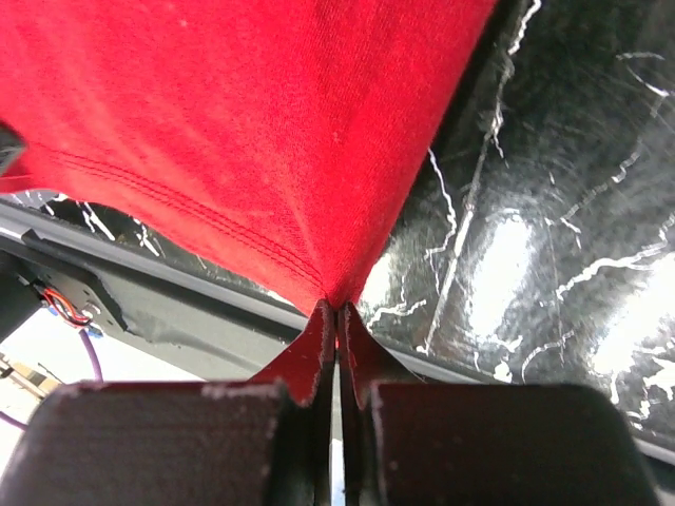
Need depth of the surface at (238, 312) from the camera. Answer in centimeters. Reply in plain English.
The distance from the camera to the surface at (238, 312) is 25.2 centimetres.
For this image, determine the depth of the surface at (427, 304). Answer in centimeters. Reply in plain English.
From the lens, the surface at (427, 304) is about 16.4 centimetres away.
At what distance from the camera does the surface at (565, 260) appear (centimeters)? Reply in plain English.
The surface at (565, 260) has a depth from the camera of 12.3 centimetres.
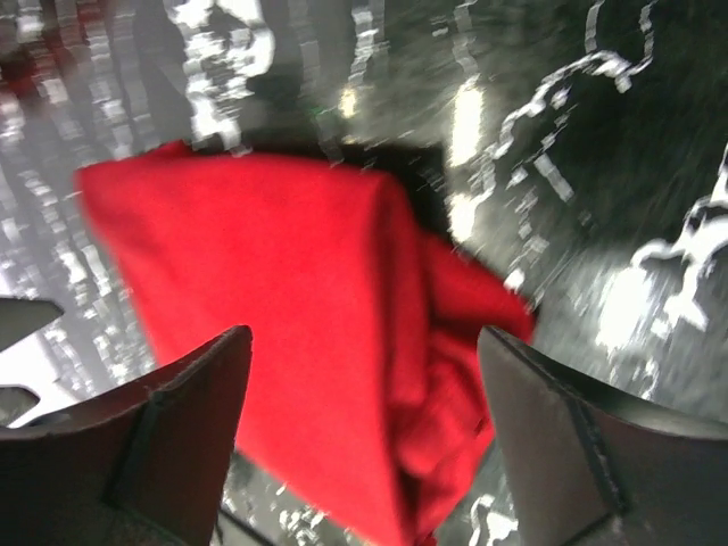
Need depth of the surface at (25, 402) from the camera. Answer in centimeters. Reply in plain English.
The distance from the camera to the surface at (25, 402) is 21.5 centimetres.
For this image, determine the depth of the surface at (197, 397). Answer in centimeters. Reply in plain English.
From the lens, the surface at (197, 397) is about 10.1 centimetres away.
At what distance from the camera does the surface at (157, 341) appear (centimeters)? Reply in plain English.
The surface at (157, 341) has a depth from the camera of 33.0 centimetres.
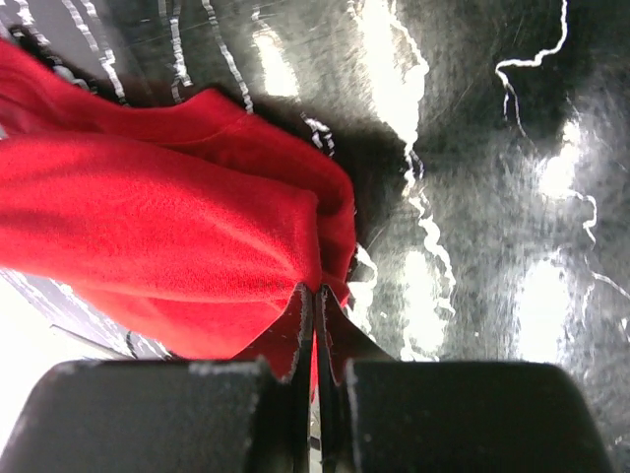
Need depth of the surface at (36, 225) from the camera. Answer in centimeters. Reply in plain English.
The distance from the camera to the surface at (36, 225) is 17.4 centimetres.
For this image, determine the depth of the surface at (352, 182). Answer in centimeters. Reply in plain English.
From the lens, the surface at (352, 182) is about 16.4 centimetres away.
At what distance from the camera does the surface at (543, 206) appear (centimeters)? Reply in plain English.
The surface at (543, 206) has a depth from the camera of 13.2 centimetres.
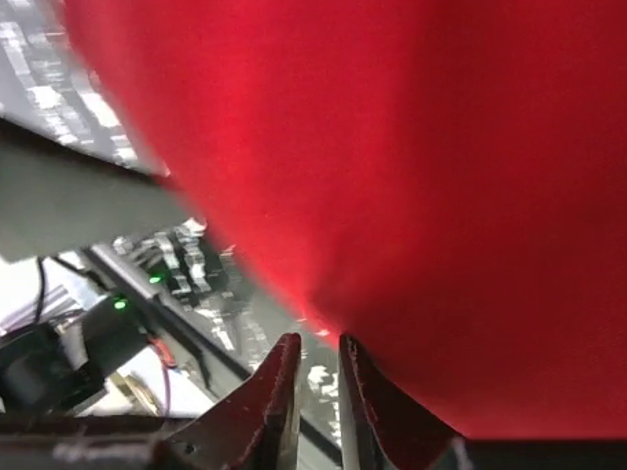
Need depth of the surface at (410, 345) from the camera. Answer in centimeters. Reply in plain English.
The distance from the camera to the surface at (410, 345) is 13.4 centimetres.
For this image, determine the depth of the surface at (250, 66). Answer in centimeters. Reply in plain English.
From the lens, the surface at (250, 66) is about 12.9 centimetres away.
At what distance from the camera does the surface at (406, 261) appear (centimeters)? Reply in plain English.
The surface at (406, 261) has a depth from the camera of 12.4 centimetres.
